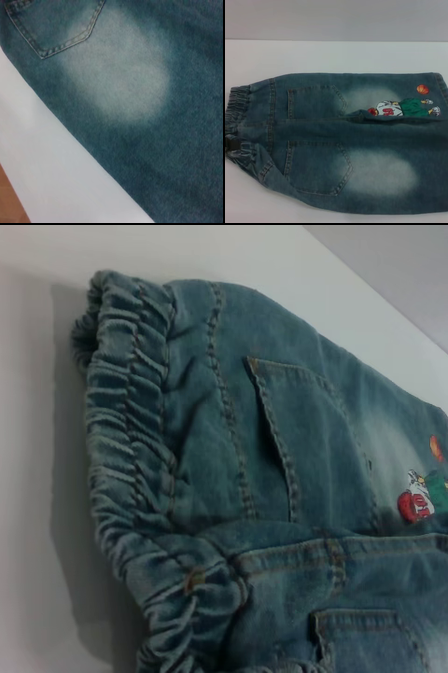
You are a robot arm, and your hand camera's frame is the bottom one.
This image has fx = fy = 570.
> How far away from the viewer does the surface at (97, 276) sit? Use centimetres. Tell me briefly.
I'd say 24.1 centimeters.
> What's the length of the vector from the surface at (240, 467) to the gathered waist at (131, 459)? Use centimetres. Tell me briefly.
About 7.8 centimeters apart.
> From where the camera is, is the gathered waist at (131, 459) the more distant one compared to the surface at (239, 331)?
No
> Identify whichever of the surface at (122, 337) and the surface at (240, 467) lies farther from the camera. Tell me briefly.
The surface at (240, 467) sits farther back.
> I'm trying to figure out if the surface at (424, 327) or the surface at (13, 537) is closer to the camera. Which? Tell me briefly.
The surface at (13, 537) is nearer the lens.
> Compute the depth of the surface at (243, 294) in camera coordinates. Use centimetres. Tell me briefly.
The camera is 34.1 centimeters from the surface at (243, 294).
